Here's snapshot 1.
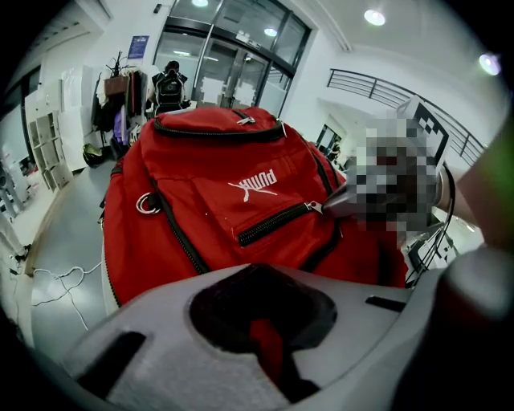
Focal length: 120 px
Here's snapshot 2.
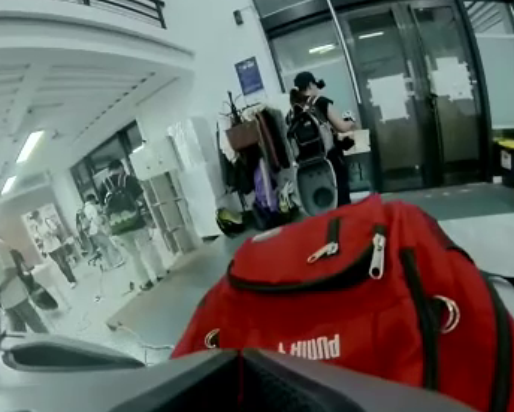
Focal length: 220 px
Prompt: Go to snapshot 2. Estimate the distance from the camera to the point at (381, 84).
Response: Approx. 100.9 in.

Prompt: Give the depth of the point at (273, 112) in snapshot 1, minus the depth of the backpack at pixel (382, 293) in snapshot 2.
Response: 118.1 in.

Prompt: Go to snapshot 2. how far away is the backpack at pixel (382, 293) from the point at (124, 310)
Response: Approx. 104.6 in.

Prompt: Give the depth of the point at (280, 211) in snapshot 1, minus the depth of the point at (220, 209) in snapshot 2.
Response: -112.5 in.

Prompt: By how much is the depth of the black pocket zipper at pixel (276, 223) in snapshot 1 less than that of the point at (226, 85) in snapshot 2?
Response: 108.4 in.

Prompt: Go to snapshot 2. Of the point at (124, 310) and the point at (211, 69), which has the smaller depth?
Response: The point at (124, 310).

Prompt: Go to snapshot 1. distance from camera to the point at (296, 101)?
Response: Approx. 114.6 in.

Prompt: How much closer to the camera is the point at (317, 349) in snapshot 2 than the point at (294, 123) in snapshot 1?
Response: 128.1 in.

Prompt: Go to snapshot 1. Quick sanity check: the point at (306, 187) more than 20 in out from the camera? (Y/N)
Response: N.

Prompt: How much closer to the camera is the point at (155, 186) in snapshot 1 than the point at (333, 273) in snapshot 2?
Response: 4.2 in.

